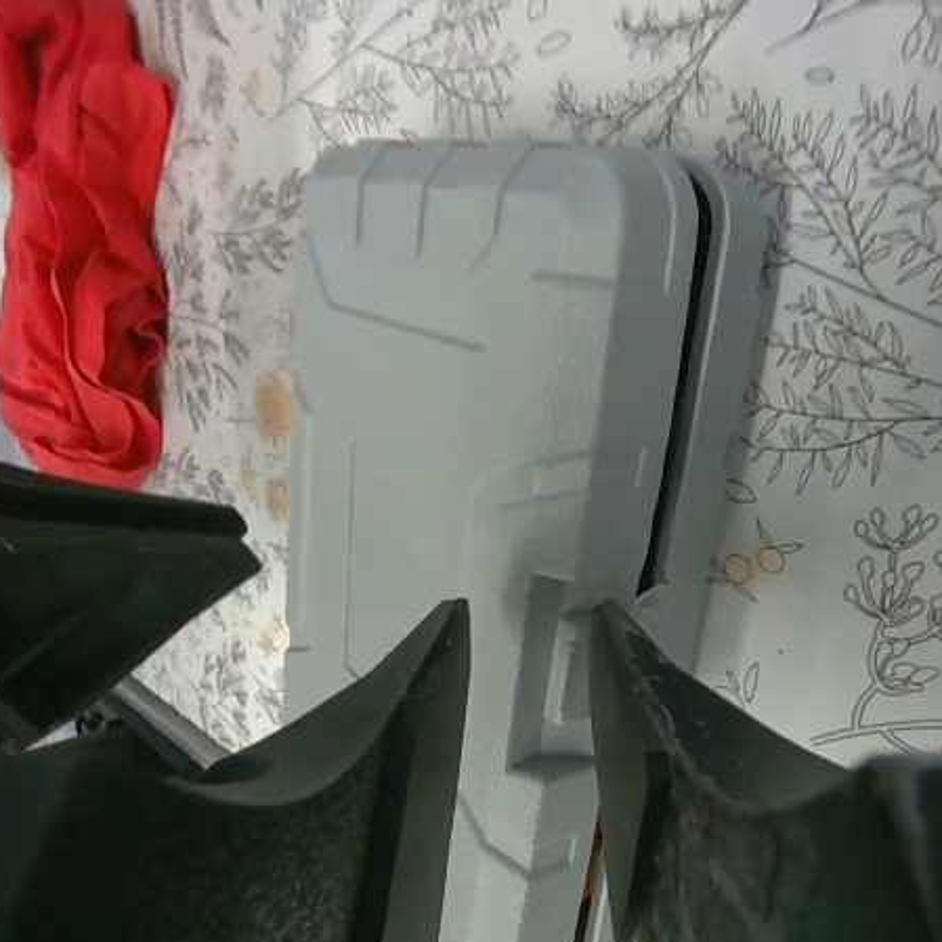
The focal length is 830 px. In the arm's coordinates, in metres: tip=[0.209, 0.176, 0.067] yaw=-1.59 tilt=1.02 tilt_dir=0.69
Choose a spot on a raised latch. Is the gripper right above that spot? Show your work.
Raised latch: at (573, 668)
Going straight down, the gripper lands at: (654, 581)
Offset right in the image ≈ -0.004 m
Offset up in the image ≈ -0.015 m
Image right, in the arm's axes = (cos(yaw), sin(yaw)) = (cos(-1.59), sin(-1.59)) = (-0.019, -1.000)
Image up, in the arm's axes = (-sin(yaw), cos(yaw)) = (1.000, -0.019)
Move = offset right × image right + offset up × image up = -0.004 × (-0.019, -1.000) + (-0.015) × (1.000, -0.019) = (-0.015, 0.004) m
Goal = tip + move = (0.209, 0.176) + (-0.015, 0.004) = (0.194, 0.180) m
Distance to move = √((-0.015)² + 0.004²) = 0.016 m
Lined up (within 0.02 m)? 0.016 < 0.02, so yes
